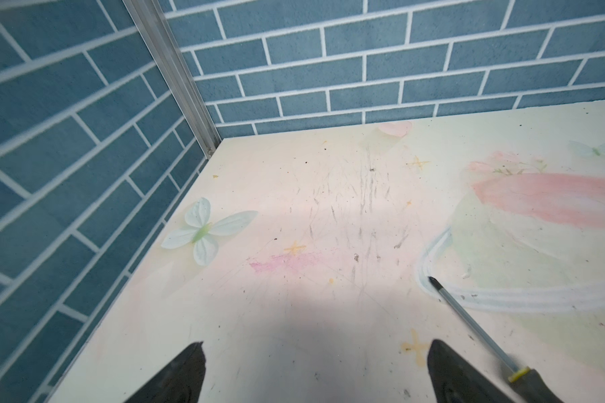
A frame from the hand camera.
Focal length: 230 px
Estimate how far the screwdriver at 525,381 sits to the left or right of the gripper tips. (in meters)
right 0.130
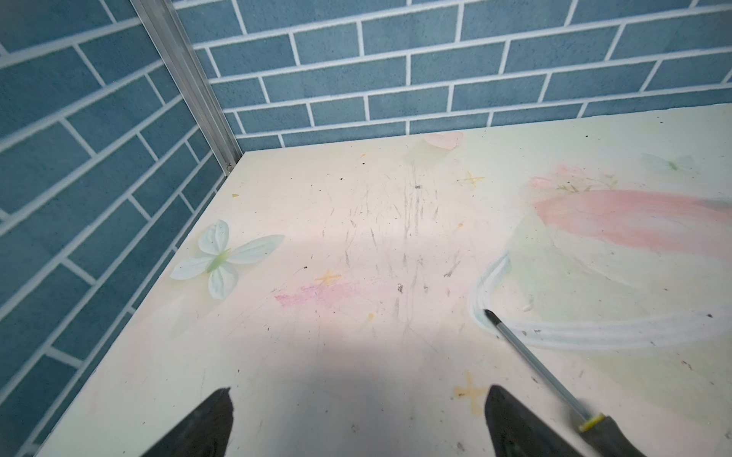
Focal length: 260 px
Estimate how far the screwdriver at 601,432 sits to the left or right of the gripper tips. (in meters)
right 0.129
